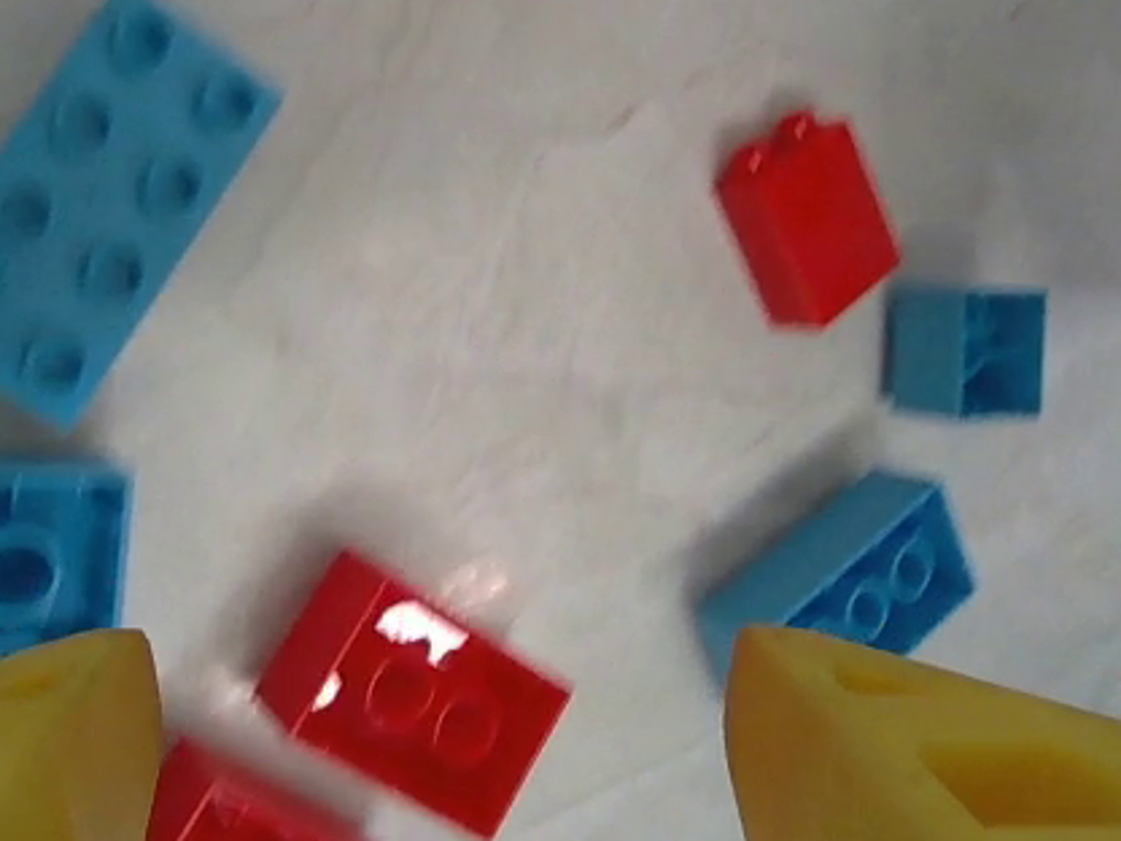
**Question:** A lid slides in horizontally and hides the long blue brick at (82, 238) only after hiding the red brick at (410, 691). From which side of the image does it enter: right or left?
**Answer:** right

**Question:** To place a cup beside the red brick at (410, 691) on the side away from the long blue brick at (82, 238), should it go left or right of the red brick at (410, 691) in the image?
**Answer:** right

